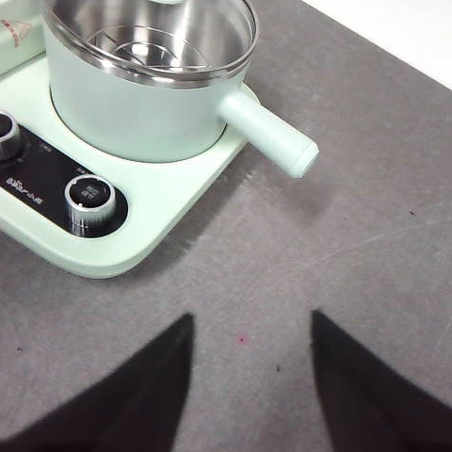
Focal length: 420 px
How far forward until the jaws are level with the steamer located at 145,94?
Roughly 19.5 centimeters.

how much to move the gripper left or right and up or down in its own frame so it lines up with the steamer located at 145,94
7.2 centimeters to the left / 5.0 centimeters up.

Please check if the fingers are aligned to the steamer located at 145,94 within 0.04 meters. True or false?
false

